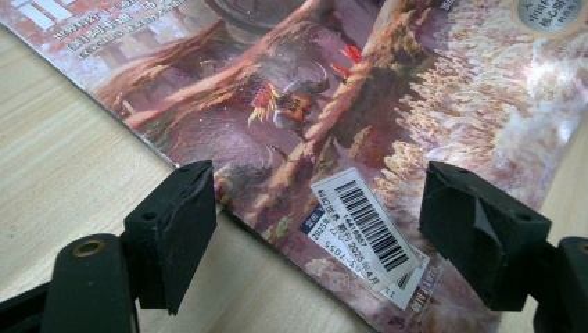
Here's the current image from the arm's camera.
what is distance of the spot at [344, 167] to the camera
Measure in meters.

0.112 m.

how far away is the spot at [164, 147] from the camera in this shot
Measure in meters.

0.110 m.

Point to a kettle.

I can't tell, because I don't see any kettle.

